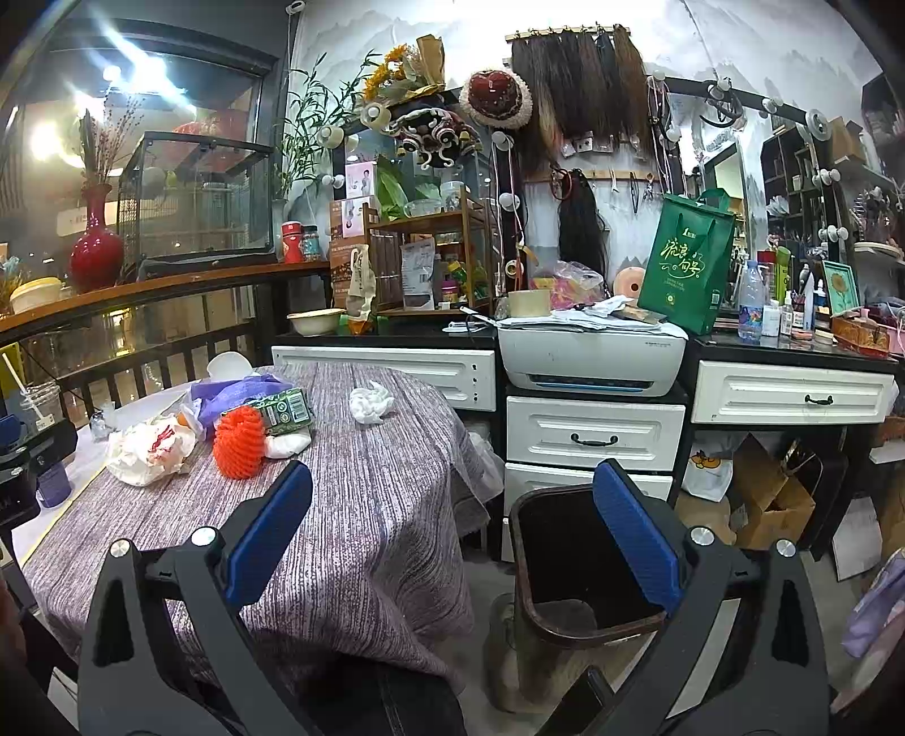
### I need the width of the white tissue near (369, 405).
Looks like 2.2 inches.

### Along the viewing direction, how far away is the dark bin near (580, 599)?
It's 23.1 inches away.

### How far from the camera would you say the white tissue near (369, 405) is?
It's roughly 17.7 inches from the lens.

